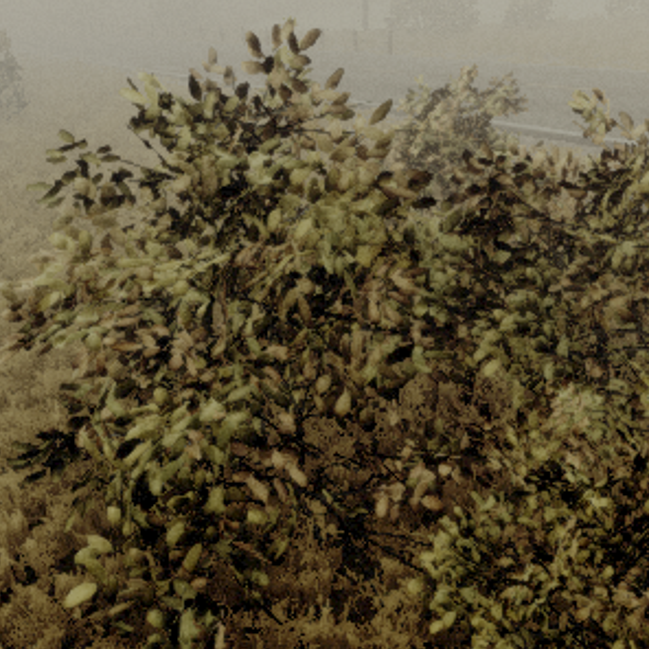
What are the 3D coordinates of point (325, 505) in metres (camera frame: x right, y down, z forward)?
(0.00, 1.28, 5.29)

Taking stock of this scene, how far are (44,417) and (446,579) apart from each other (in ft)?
14.4

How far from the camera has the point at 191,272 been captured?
3733mm

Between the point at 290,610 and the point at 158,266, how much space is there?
2805 millimetres

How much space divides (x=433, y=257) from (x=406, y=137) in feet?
17.1

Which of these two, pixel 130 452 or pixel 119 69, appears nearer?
pixel 130 452

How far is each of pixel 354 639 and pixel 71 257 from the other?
2.93 meters

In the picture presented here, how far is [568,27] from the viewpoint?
95.5ft

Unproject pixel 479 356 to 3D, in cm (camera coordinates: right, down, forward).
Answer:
(107, 19, 496)

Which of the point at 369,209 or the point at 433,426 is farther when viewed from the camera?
the point at 433,426

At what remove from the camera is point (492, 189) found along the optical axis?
4586mm

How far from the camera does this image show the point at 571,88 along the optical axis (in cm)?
1835

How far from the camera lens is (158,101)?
4.00 meters

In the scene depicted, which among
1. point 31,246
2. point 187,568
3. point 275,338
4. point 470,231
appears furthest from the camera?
point 31,246

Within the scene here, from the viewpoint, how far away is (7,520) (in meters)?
5.69

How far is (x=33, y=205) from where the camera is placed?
14.4m

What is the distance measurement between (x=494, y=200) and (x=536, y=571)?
2345 millimetres

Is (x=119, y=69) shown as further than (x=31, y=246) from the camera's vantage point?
Yes

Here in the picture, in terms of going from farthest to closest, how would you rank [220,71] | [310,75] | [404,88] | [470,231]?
[310,75]
[404,88]
[220,71]
[470,231]

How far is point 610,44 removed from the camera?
84.6 feet

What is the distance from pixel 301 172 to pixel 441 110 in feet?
18.2

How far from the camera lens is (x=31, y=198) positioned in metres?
14.3

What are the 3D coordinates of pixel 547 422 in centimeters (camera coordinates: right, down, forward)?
(112, 46, 363)
